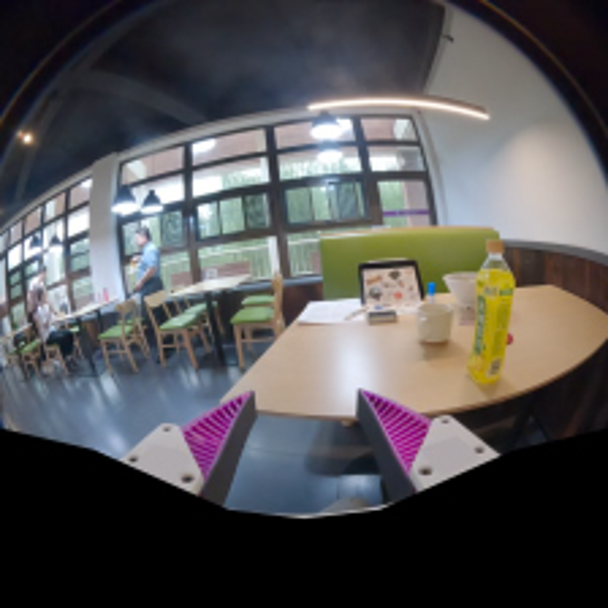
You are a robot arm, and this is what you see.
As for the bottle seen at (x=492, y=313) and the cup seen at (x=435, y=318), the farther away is the cup.
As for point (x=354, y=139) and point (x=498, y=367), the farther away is point (x=354, y=139).
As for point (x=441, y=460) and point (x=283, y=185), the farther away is point (x=283, y=185).
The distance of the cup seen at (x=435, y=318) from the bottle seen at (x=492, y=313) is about 0.6 ft.
